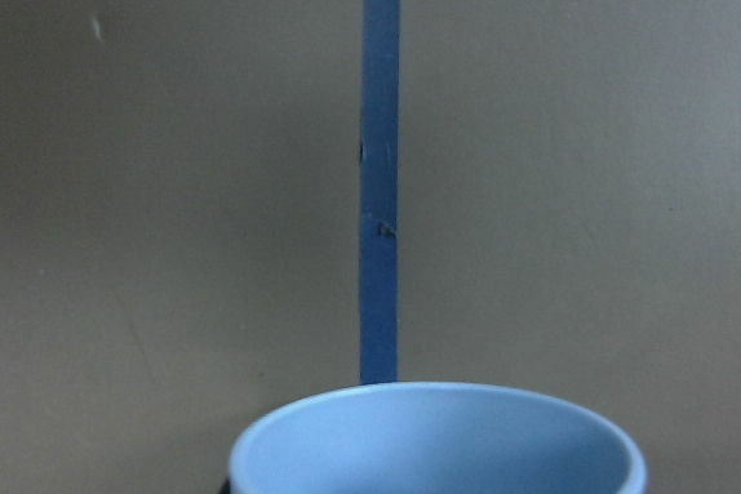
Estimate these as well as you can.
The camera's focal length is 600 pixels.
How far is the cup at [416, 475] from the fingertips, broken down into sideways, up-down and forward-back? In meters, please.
0.00 to the left; 0.00 up; 0.01 back
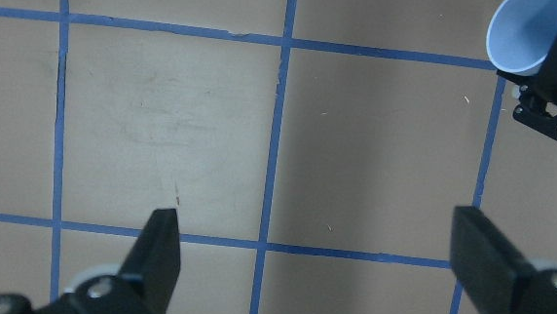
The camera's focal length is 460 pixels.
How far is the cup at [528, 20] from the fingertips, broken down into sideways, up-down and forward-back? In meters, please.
0.18 to the right; 0.06 up; 0.23 forward
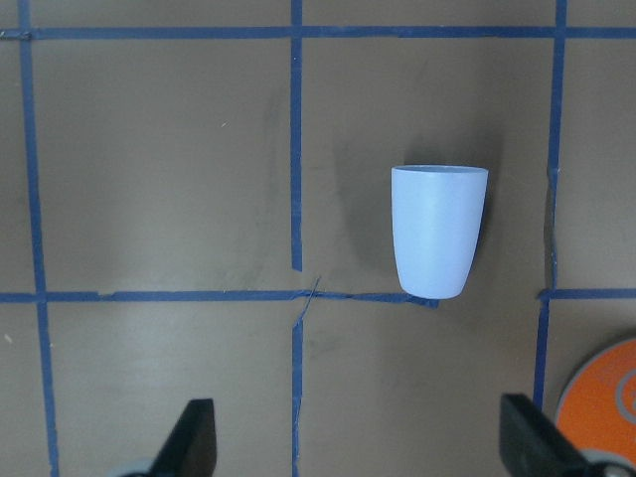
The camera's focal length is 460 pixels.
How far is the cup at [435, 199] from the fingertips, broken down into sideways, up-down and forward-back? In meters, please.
0.08 to the right; 0.07 up; 0.21 forward
